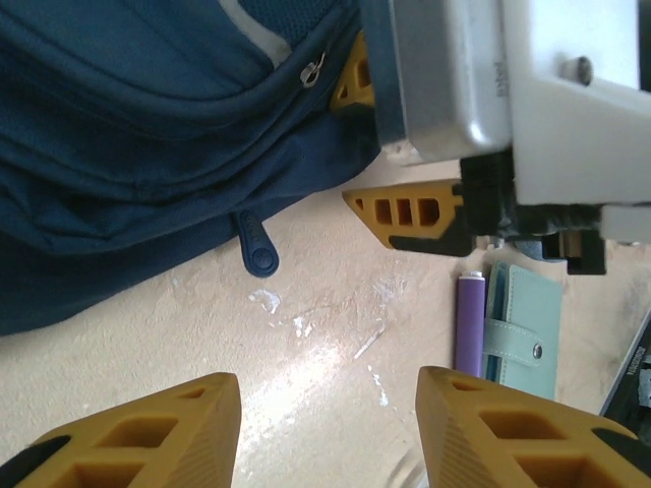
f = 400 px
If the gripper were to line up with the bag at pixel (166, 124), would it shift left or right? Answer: left
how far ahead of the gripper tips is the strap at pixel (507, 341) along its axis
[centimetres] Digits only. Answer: 12.6
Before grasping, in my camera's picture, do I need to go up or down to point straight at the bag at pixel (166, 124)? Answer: up
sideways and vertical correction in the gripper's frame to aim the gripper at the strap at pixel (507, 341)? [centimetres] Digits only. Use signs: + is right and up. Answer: [+11.4, -9.2]
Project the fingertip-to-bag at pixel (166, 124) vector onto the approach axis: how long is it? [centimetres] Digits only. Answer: 4.6
